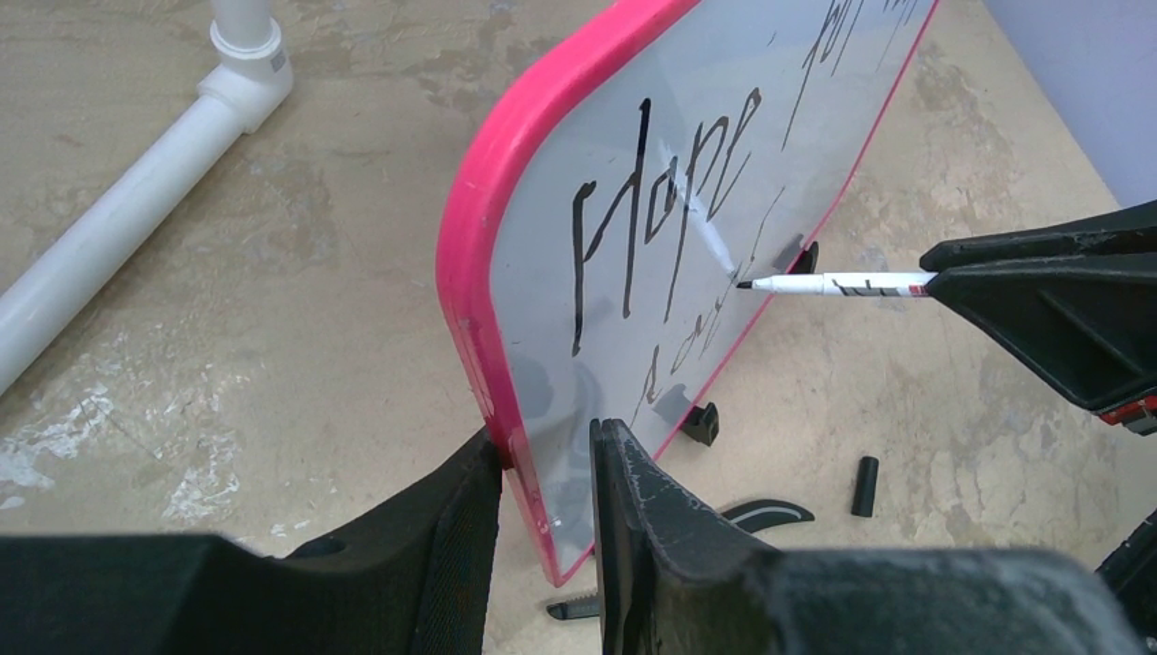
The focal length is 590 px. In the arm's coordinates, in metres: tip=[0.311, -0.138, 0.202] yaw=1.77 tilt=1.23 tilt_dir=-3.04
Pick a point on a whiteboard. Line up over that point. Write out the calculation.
Whiteboard: at (661, 160)
Spot straight below the gripper: (556, 428)
Gap right in the image ≈ 0.004 m
Gap up in the image ≈ 0.037 m
Image right, in the arm's axes = (cos(yaw), sin(yaw)) = (cos(1.77), sin(1.77)) = (-0.198, 0.980)
Image up, in the arm's axes = (-sin(yaw), cos(yaw)) = (-0.980, -0.198)
Move = gap right × image right + gap up × image up = 0.004 × (-0.198, 0.980) + 0.037 × (-0.980, -0.198) = (-0.037, -0.003) m
New position = tip + move = (0.311, -0.138) + (-0.037, -0.003) = (0.274, -0.141) m
Distance to move = √((-0.037)² + (-0.003)²) = 0.037 m
Lined up before the move (within 0.02 m)? 0.037 ≥ 0.02, so no
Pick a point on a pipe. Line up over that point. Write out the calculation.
Pipe: at (247, 85)
Spot straight below the gripper: (556, 428)
Gap right in the image ≈ -0.144 m
Gap up in the image ≈ 0.209 m
Image right, in the arm's axes = (cos(yaw), sin(yaw)) = (cos(1.77), sin(1.77)) = (-0.198, 0.980)
Image up, in the arm's axes = (-sin(yaw), cos(yaw)) = (-0.980, -0.198)
Move = gap right × image right + gap up × image up = -0.144 × (-0.198, 0.980) + 0.209 × (-0.980, -0.198) = (-0.176, -0.183) m
New position = tip + move = (0.311, -0.138) + (-0.176, -0.183) = (0.135, -0.321) m
Distance to move = √((-0.176)² + (-0.183)²) = 0.254 m
Lined up before the move (within 0.02 m)? 0.254 ≥ 0.02, so no
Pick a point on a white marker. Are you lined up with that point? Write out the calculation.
White marker: at (869, 285)
Spot straight below the gripper: (556, 428)
Gap right in the image ≈ 0.139 m
Gap up in the image ≈ 0.075 m
Image right, in the arm's axes = (cos(yaw), sin(yaw)) = (cos(1.77), sin(1.77)) = (-0.198, 0.980)
Image up, in the arm's axes = (-sin(yaw), cos(yaw)) = (-0.980, -0.198)
Move = gap right × image right + gap up × image up = 0.139 × (-0.198, 0.980) + 0.075 × (-0.980, -0.198) = (-0.101, 0.121) m
New position = tip + move = (0.311, -0.138) + (-0.101, 0.121) = (0.210, -0.017) m
Distance to move = √((-0.101)² + 0.121²) = 0.158 m
Lined up (within 0.02 m)? 0.158 ≥ 0.02, so no
